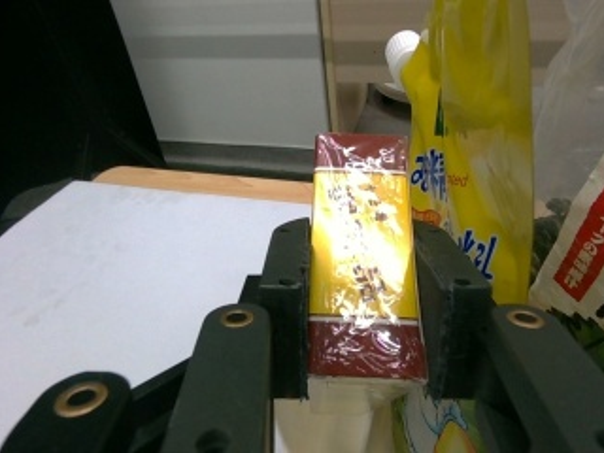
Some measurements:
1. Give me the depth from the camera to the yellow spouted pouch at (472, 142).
Maybe 0.12 m.
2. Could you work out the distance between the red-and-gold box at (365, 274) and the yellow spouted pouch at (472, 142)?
0.05 m or so.
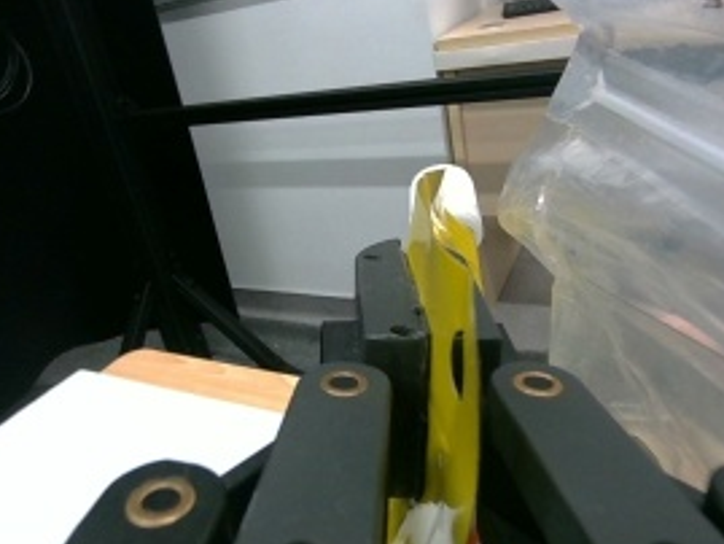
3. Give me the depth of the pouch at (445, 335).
Maybe 0.09 m.
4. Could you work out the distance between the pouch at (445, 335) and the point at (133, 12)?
1.40 m or so.
